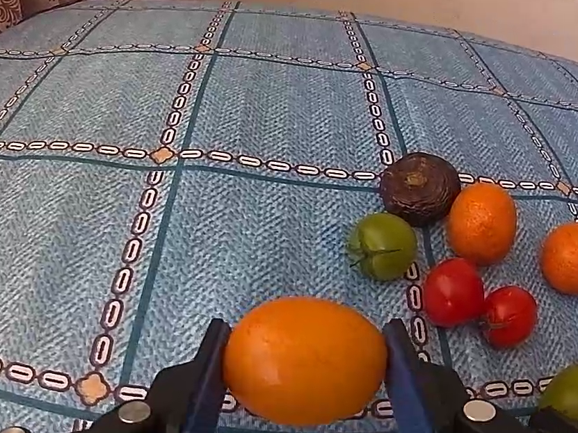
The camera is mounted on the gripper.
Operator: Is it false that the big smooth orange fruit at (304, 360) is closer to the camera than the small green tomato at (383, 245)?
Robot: no
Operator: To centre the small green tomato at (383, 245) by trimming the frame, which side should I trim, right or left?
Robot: left
